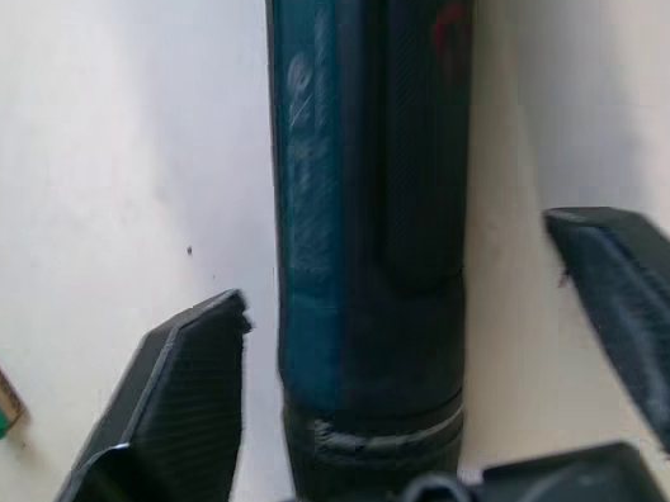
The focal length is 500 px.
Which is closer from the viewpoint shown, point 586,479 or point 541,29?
point 586,479

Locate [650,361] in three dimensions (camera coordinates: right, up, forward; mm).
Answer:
(43, -15, 66)

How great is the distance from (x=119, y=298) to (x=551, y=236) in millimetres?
119

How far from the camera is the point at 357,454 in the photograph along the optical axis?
0.094m

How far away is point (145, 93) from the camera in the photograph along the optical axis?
0.130m

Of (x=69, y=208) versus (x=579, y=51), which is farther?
(x=69, y=208)

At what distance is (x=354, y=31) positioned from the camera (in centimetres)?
7.5

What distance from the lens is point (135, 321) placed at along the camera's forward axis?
148 millimetres

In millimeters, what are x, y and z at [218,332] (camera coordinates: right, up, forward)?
(-22, -16, 96)

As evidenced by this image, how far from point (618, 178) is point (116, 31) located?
0.412ft

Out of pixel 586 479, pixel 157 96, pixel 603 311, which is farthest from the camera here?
pixel 157 96

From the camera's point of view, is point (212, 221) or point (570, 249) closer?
point (570, 249)

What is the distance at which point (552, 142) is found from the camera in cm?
9.5

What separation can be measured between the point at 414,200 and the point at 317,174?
0.017 metres

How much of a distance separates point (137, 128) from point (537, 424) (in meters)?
0.122

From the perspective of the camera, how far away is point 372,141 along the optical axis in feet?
0.262

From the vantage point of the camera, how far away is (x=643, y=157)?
89mm

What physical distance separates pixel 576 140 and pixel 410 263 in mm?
41

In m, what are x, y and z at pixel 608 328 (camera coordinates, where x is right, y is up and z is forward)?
(0.043, -0.012, 0.076)

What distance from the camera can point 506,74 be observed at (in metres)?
0.095

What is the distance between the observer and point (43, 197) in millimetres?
152

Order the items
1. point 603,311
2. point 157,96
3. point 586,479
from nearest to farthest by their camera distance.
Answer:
point 586,479 < point 603,311 < point 157,96

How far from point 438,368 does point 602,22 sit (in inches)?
2.79
